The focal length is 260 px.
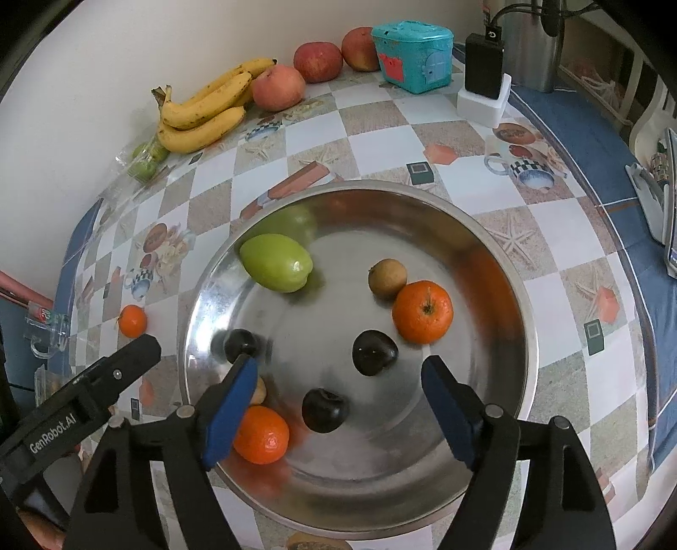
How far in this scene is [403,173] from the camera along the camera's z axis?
7.97 inches

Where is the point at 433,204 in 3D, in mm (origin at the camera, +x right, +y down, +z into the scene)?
(62, -55, 152)

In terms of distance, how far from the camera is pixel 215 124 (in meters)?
0.282

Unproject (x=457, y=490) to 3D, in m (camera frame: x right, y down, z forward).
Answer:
(0.066, 0.109, 0.100)

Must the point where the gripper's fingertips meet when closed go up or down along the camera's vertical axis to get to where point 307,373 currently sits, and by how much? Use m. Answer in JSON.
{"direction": "down", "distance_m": 0.021}

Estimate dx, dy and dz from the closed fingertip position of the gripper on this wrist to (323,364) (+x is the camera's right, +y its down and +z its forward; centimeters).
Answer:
(-1.1, 1.4, 4.3)

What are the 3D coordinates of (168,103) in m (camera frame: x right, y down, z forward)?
(-0.272, -0.302, 0.266)

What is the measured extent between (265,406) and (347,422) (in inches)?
2.19

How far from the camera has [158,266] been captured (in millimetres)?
254

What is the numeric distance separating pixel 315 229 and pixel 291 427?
0.147m

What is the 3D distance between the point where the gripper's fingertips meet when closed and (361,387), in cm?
4.4

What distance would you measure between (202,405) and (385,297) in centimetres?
12.3

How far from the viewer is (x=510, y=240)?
162 mm

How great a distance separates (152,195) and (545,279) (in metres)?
0.496

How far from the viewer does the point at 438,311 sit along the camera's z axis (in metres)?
0.136

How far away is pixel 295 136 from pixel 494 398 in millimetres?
308

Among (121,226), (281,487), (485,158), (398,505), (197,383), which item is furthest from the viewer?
(121,226)

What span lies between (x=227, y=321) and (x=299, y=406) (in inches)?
3.42

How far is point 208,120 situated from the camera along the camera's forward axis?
0.928 ft

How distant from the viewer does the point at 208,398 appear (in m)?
0.076

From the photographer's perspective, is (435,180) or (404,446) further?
(435,180)

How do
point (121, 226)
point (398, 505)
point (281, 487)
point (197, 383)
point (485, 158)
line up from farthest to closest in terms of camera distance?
1. point (121, 226)
2. point (485, 158)
3. point (197, 383)
4. point (281, 487)
5. point (398, 505)

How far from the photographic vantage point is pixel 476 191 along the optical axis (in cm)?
18.1

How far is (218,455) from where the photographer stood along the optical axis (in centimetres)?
6.3

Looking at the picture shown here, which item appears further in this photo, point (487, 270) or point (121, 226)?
point (121, 226)

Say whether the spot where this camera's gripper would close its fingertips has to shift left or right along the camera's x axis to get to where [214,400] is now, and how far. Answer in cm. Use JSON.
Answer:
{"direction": "left", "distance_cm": 4.3}
